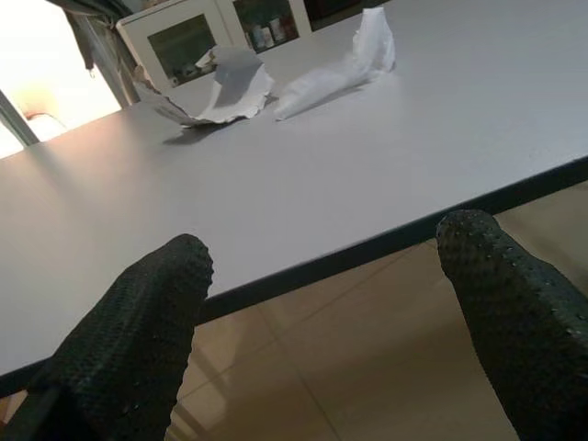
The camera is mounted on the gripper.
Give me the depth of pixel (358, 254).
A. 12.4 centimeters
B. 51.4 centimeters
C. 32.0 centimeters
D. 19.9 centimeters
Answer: D
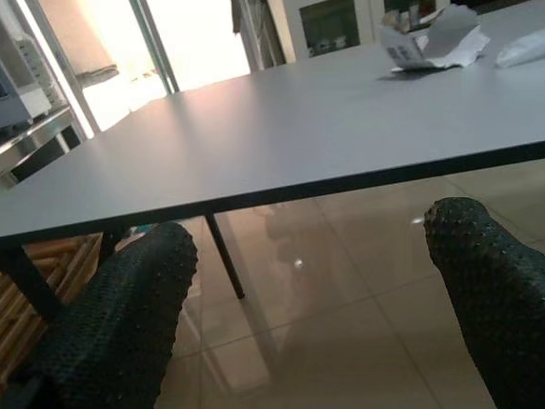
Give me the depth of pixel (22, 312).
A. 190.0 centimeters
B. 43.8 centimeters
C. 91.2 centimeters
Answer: C
